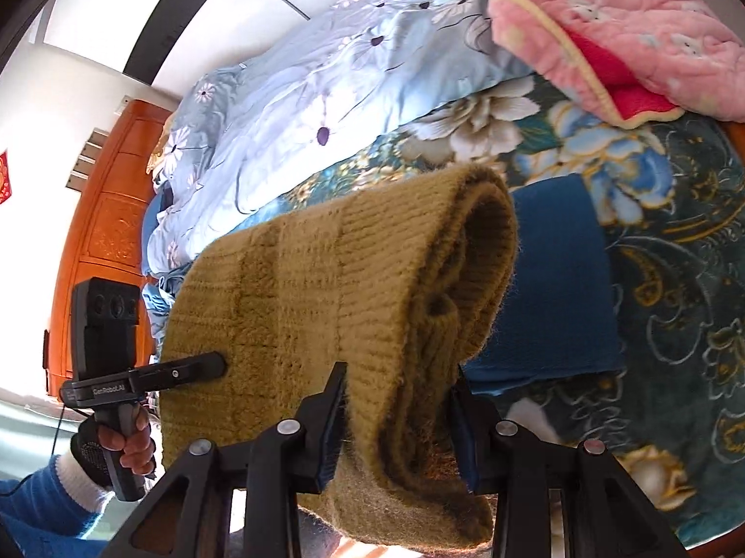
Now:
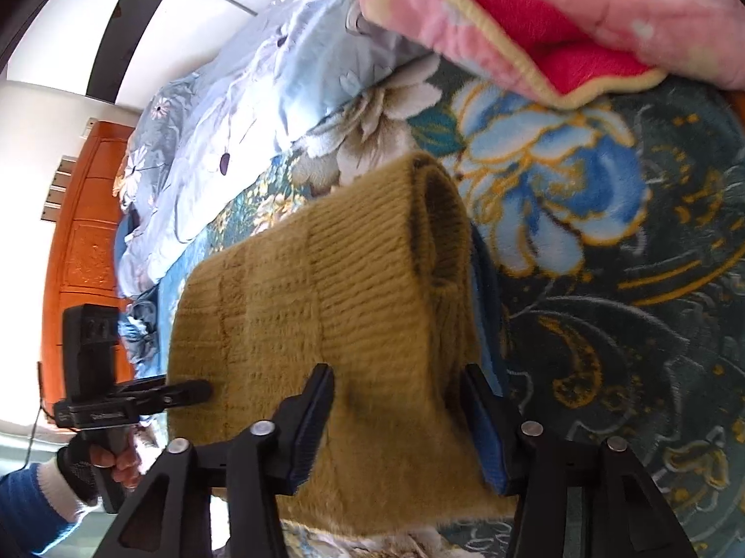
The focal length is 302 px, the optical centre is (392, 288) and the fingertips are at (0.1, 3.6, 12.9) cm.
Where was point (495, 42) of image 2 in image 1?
[590, 81]
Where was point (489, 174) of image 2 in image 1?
[580, 163]
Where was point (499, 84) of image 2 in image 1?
[584, 107]
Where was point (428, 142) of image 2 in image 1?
[533, 139]
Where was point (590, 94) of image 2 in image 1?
[640, 121]
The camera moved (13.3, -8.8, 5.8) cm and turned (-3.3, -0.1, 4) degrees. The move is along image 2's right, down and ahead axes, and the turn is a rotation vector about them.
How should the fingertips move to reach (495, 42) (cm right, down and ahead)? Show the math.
In image 1: (590, 81)
Lens distortion: too large to triangulate
Depth by eye ~ 15.0 cm
Right of the camera ~ 7.2 cm
Down from the camera ~ -17.3 cm
Offset = (right, down, depth) - fingertips = (7.2, -17.3, 15.0) - (0.1, 3.6, 12.9) = (7.1, -20.9, 2.1) cm
Would closing now pinch that exact spot? no
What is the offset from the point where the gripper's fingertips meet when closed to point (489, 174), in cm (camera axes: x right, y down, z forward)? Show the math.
In image 1: (580, 163)
Lens distortion: too large to triangulate
Depth by eye ~ 20.9 cm
Right of the camera ~ 7.4 cm
Down from the camera ~ -8.6 cm
Offset = (right, down, depth) - fingertips = (7.4, -8.6, 20.9) - (0.1, 3.6, 12.9) = (7.3, -12.2, 8.0) cm
Would closing now pinch that exact spot? no
